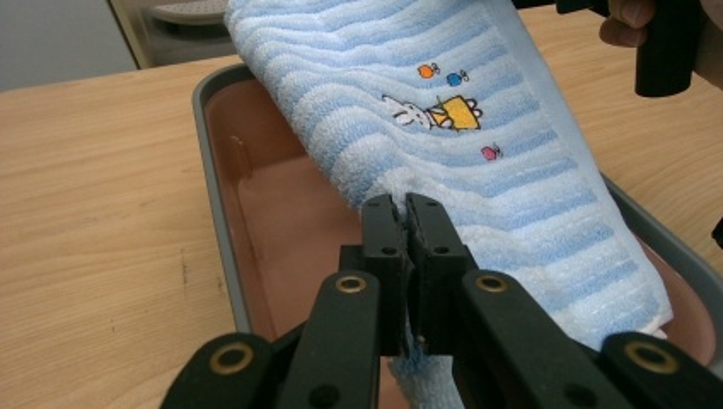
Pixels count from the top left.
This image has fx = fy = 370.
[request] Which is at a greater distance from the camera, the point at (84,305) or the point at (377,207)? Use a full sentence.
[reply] Comparing the point at (377,207) and the point at (84,305), the more distant object is the point at (84,305).
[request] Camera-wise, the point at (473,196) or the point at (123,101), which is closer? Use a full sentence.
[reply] Checking the point at (473,196) against the point at (123,101), the one with less depth is the point at (473,196).
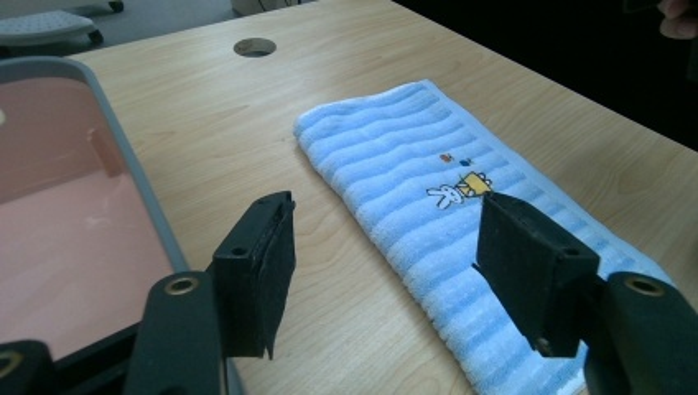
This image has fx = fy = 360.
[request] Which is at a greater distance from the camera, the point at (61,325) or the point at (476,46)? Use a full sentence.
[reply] Comparing the point at (476,46) and the point at (61,325), the more distant object is the point at (476,46).
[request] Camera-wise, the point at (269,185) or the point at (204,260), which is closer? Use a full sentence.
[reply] Checking the point at (269,185) against the point at (204,260), the one with less depth is the point at (204,260).
